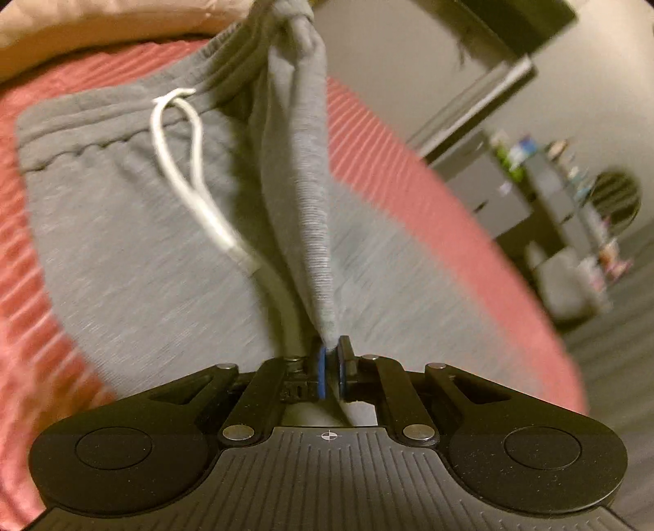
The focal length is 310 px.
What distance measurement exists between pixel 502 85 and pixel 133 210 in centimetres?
164.3

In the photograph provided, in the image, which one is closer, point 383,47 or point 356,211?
point 356,211

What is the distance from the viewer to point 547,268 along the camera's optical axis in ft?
4.257

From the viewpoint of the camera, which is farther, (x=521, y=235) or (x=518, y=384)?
(x=521, y=235)

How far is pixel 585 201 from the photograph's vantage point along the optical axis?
1.321 metres

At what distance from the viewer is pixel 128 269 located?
0.457 feet

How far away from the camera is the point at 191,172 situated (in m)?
0.187

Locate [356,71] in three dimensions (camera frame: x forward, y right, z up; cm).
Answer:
(160.0, 16.1, 125.1)

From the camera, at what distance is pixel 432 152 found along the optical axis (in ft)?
4.992

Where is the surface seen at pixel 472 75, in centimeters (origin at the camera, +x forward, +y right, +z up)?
(138.0, 83.1, 115.6)

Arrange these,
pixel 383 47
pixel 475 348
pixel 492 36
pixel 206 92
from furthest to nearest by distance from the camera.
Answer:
pixel 383 47
pixel 492 36
pixel 475 348
pixel 206 92

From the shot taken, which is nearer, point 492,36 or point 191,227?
point 191,227

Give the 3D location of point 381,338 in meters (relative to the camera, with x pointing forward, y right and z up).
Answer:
(0.230, 0.039, -0.050)

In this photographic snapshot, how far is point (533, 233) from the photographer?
1402 mm

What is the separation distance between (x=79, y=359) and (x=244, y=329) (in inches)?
3.77

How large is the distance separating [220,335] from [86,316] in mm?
75

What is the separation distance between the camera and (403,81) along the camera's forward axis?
155.4cm

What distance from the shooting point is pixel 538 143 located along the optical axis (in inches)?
54.36

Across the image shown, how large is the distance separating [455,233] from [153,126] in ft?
1.498

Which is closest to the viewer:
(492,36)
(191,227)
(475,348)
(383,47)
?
(191,227)

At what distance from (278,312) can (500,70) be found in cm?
192.0

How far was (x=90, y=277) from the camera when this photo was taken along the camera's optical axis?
122 millimetres

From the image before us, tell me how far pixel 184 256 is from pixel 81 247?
0.206ft
